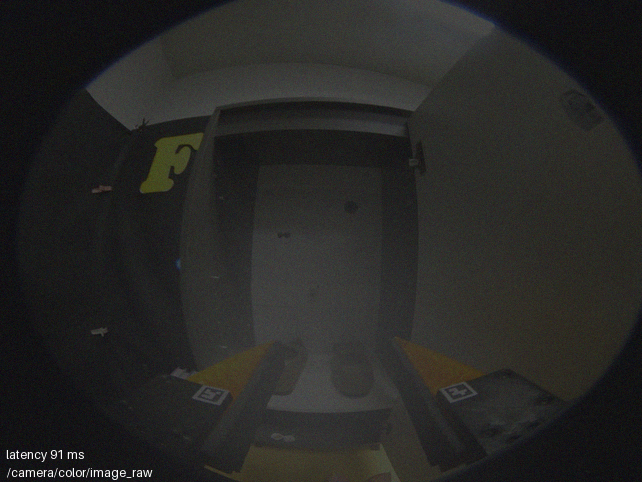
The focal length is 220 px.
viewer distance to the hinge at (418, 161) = 12.4 in
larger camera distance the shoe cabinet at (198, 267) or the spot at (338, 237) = the spot at (338, 237)
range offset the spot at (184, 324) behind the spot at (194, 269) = 13.1 in
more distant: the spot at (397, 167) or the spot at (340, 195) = the spot at (340, 195)
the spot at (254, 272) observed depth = 22.3 in
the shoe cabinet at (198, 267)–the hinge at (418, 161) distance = 15.9 in
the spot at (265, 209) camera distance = 23.0 in
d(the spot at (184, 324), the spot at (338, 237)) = 25.6 in
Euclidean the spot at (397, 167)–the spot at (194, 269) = 17.7 in
